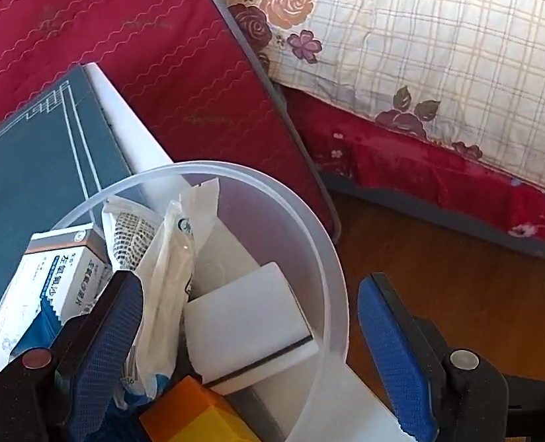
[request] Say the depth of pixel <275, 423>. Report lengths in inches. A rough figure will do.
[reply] 7 inches
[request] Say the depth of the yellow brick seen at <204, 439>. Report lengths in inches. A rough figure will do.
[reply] 6 inches
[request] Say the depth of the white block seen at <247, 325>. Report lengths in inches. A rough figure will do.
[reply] 7 inches
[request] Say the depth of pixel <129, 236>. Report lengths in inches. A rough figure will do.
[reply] 8 inches
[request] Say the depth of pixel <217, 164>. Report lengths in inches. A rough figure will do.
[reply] 10 inches
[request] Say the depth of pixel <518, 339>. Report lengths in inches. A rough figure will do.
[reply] 29 inches
